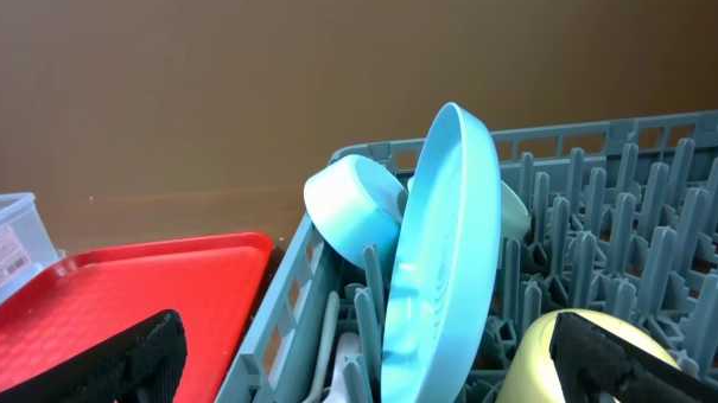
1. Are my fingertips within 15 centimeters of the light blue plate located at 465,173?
Yes.
